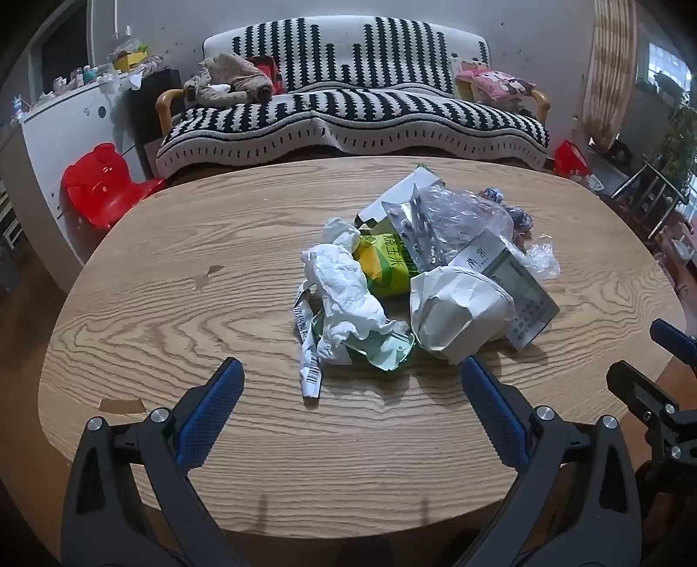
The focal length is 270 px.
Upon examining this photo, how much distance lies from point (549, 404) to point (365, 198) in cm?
34.1

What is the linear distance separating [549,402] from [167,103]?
1.277 meters

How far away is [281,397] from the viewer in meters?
0.185

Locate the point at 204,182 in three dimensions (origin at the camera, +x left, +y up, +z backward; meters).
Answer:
(0.282, 0.192, -0.437)

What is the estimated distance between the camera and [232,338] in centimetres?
21.9

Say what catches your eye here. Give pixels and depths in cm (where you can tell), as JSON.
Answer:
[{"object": "white cabinet", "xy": [74, 127]}, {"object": "oval wooden table", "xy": [174, 314], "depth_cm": 23.4}, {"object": "white paper wad", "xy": [458, 310], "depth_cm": 16.7}, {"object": "yellow-green snack wrapper", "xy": [386, 266], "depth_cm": 22.0}, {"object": "pale green cigarette box", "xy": [510, 271], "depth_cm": 20.1}, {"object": "black-and-white striped sofa", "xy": [349, 109], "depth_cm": 77.5}]

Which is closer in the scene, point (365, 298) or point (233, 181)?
point (365, 298)

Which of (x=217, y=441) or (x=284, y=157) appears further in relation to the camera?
(x=284, y=157)

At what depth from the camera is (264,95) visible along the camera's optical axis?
0.806 metres

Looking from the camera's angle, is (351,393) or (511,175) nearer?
(351,393)

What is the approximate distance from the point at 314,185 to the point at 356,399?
327 millimetres

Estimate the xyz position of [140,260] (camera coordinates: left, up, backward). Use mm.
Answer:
(297, 32, -294)

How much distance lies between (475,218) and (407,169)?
259 millimetres

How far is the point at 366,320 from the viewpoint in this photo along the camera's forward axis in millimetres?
182

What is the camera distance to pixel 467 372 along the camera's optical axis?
10.3 cm

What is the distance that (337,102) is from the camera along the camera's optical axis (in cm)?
78.6

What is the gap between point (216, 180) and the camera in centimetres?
43.9

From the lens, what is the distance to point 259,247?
0.300 m
